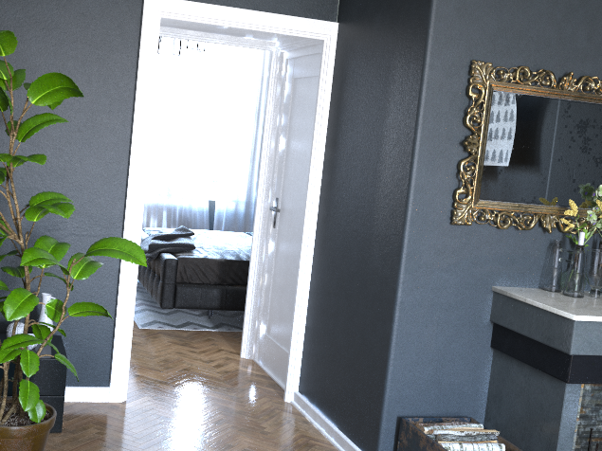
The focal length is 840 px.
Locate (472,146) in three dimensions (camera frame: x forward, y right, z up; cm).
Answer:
(399, 80, 37)

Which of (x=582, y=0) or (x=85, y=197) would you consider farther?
(x=85, y=197)

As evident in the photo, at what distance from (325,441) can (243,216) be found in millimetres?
5354

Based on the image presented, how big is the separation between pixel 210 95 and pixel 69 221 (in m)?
5.01

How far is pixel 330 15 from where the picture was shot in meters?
4.90

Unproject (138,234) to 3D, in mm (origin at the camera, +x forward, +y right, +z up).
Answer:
(4658, -908, -51)

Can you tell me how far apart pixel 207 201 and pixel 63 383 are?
5443mm

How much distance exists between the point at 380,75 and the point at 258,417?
201cm

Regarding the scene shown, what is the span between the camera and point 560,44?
413 centimetres

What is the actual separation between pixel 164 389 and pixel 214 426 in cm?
64

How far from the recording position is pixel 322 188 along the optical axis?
195 inches

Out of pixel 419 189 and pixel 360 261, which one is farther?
pixel 360 261

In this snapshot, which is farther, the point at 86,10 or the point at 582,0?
the point at 86,10

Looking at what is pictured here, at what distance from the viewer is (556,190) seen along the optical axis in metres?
4.20

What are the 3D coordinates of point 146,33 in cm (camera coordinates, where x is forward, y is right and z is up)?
(451, -84, 104)

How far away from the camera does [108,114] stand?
14.9 ft

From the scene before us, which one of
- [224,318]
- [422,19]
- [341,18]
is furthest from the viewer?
[224,318]

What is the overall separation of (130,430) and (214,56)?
19.0 feet

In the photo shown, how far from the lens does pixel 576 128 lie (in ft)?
13.8

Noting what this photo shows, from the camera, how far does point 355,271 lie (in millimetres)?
4441

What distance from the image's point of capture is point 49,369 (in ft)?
13.4

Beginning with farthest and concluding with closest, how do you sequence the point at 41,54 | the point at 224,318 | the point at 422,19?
the point at 224,318, the point at 41,54, the point at 422,19

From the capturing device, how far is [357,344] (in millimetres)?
4362
